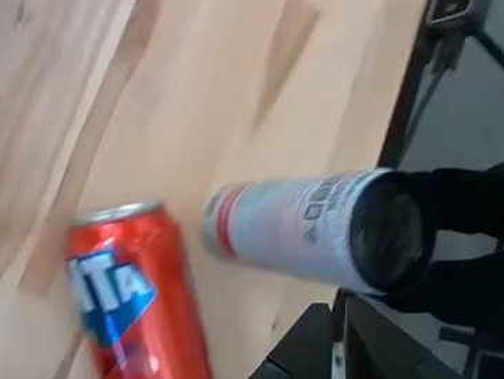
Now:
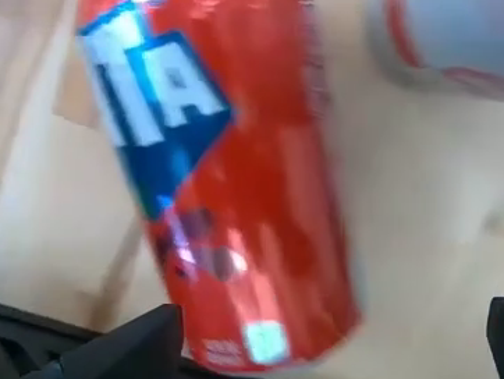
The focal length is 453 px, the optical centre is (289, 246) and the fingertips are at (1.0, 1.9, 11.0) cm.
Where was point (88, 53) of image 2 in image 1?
[80, 269]
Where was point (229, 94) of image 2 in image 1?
[152, 284]
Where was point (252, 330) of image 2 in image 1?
out of view
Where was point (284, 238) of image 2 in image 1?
[179, 348]
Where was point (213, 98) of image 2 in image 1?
[145, 287]
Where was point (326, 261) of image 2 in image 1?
[198, 358]
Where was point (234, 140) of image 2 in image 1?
[155, 303]
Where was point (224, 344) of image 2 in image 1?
out of view
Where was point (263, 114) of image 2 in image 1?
[164, 287]
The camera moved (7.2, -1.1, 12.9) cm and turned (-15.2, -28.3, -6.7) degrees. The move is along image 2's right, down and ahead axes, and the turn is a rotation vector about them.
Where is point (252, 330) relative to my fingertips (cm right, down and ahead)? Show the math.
In image 1: out of view, so can't triangulate
Depth: about 12.7 cm
Right of the camera = (x - centre x) * depth / focal length = (252 - 289) * 12.7 / 453 = -1.0 cm
Down from the camera = (y - centre y) * depth / focal length = (330 - 246) * 12.7 / 453 = 2.4 cm
Offset = (right, down, depth) - fingertips = (-1.0, 2.4, 12.7) - (1.0, 1.9, 11.0) = (-2.0, 0.5, 1.7) cm
Is that point where the fingertips would close? maybe
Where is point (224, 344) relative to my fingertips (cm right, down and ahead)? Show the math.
In image 1: out of view, so can't triangulate
Depth: about 12.9 cm
Right of the camera = (x - centre x) * depth / focal length = (224 - 289) * 12.9 / 453 = -1.9 cm
Down from the camera = (y - centre y) * depth / focal length = (344 - 246) * 12.9 / 453 = 2.8 cm
Offset = (right, down, depth) - fingertips = (-1.9, 2.8, 12.9) - (1.0, 1.9, 11.0) = (-2.9, 0.9, 1.9) cm
Is that point where the fingertips would close? no
